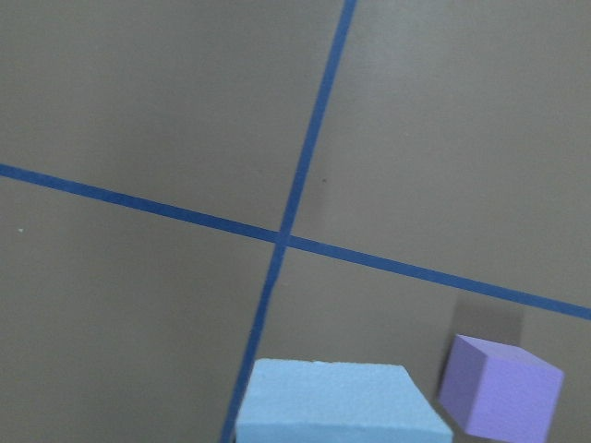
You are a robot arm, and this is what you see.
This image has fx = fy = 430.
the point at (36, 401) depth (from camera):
361 millimetres
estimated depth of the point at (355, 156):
365 millimetres
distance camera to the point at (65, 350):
361 millimetres
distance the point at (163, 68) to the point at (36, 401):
302 millimetres
